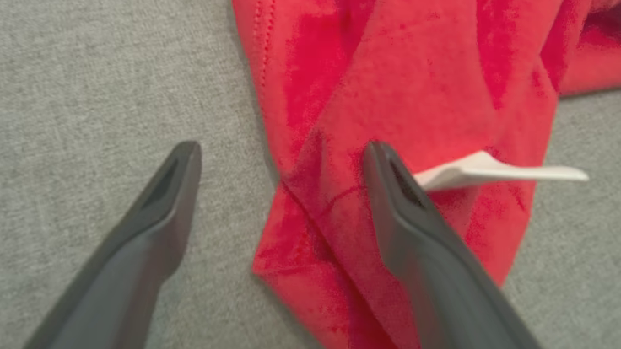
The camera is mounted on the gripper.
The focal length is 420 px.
please estimate depth for the red cloth located at (400, 9)
Report lengths in cm.
Answer:
By my estimate, the red cloth located at (400, 9) is 11 cm from the camera.
Is point (518, 219) nearer than 5.2 cm to the camera or not? Reply YES or NO.
Answer:
NO
In this image, which is closer: point (29, 244) or point (121, 244)?
Answer:
In this photo, of point (29, 244) and point (121, 244), the one closer to the camera is point (121, 244).
Estimate how far from the lens point (452, 0) is. Report lengths in cm.
Answer:
The distance between the camera and point (452, 0) comes out to 11 cm.
Between point (29, 244) and the red cloth located at (400, 9), what's the distance? Report lengths in cm.
Answer:
Straight-line distance, point (29, 244) to the red cloth located at (400, 9): 12 cm.
